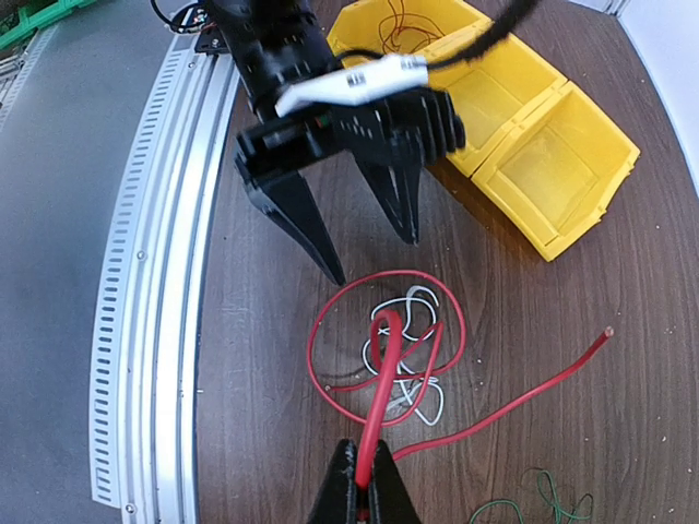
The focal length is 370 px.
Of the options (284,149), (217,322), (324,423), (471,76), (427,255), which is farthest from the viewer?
(471,76)

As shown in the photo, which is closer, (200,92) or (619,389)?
(619,389)

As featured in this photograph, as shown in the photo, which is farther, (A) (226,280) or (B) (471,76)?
(B) (471,76)

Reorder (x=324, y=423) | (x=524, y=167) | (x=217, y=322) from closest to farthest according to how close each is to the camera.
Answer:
(x=324, y=423) < (x=217, y=322) < (x=524, y=167)

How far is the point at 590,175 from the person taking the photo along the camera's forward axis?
402 millimetres

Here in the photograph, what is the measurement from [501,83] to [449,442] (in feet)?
1.435

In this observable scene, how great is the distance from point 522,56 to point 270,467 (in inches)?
20.86

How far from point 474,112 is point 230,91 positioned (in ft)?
1.008

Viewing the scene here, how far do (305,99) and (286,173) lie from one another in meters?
0.039

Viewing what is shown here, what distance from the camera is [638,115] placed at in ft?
1.469

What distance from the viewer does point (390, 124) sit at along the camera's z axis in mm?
120

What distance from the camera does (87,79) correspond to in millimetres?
429

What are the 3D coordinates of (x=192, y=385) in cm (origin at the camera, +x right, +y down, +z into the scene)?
(-15.7, 12.2, 32.2)

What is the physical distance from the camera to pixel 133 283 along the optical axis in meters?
0.346

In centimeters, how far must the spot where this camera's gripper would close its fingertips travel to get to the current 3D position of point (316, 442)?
25.1

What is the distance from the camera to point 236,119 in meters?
0.407

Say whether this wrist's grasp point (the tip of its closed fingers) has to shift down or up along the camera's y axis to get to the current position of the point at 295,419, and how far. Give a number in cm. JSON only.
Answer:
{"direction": "down", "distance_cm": 9.3}

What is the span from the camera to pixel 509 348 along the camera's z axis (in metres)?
0.342

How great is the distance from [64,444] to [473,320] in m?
0.468

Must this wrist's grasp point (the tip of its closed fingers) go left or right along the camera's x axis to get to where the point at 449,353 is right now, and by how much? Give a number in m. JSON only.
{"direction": "right", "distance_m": 0.089}

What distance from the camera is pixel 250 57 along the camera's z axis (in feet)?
0.579

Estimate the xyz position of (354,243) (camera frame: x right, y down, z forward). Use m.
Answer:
(-0.001, -0.016, 0.368)

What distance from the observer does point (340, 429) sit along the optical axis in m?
0.317

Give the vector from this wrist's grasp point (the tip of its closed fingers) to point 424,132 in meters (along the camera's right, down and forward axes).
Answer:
(0.022, -0.098, 0.029)

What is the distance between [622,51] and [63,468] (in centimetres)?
106.6

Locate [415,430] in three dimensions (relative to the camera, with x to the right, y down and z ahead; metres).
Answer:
(0.057, 0.160, 0.318)
